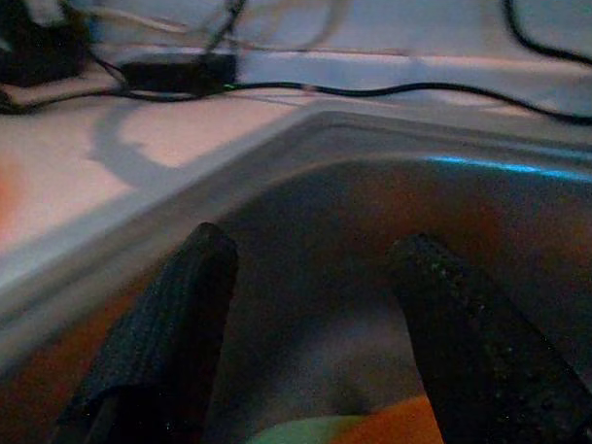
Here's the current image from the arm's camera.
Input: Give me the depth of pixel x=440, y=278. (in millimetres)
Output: ~78 mm
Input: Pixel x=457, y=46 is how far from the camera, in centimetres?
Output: ~32 cm
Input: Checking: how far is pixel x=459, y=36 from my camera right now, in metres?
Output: ~0.31 m
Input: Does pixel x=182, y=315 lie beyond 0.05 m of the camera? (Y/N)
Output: Y
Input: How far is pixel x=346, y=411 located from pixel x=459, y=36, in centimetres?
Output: ~30 cm
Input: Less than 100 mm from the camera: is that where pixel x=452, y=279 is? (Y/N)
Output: Y
